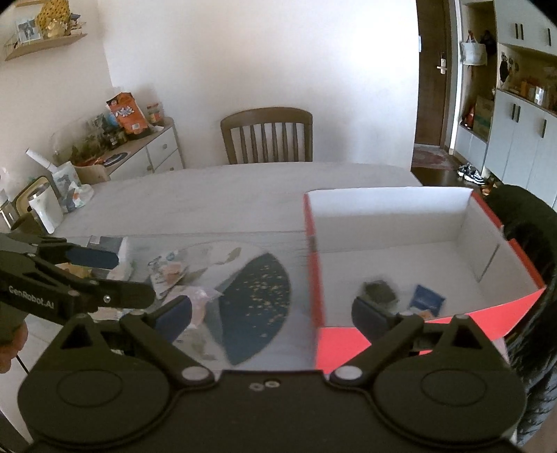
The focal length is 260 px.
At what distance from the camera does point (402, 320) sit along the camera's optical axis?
0.276ft

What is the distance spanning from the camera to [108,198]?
66.9 cm

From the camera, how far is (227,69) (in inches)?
40.90

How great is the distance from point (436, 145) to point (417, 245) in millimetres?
3043

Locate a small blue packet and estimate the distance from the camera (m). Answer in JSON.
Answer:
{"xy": [426, 297], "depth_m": 0.294}

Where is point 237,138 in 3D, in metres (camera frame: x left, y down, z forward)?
(0.185, -0.511, 1.248)

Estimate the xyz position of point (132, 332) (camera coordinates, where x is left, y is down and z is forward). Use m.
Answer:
(0.045, 0.030, 0.071)

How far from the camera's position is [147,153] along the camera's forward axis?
1030 mm

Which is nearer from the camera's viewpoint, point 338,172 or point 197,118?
point 338,172

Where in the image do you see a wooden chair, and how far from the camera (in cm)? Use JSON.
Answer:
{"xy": [266, 136], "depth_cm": 124.6}

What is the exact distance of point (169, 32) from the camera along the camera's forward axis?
2.949 ft

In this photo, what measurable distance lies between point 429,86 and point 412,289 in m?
2.961

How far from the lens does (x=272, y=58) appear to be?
0.994m

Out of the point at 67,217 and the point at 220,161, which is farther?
the point at 220,161

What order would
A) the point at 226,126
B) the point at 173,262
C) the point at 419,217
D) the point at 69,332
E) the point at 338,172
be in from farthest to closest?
the point at 226,126 > the point at 338,172 > the point at 173,262 > the point at 419,217 > the point at 69,332

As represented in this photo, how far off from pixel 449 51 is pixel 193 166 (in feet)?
9.474

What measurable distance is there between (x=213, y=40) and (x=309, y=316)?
4.101 ft

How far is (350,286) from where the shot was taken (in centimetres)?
34.4

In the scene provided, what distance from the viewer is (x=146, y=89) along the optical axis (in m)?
1.106
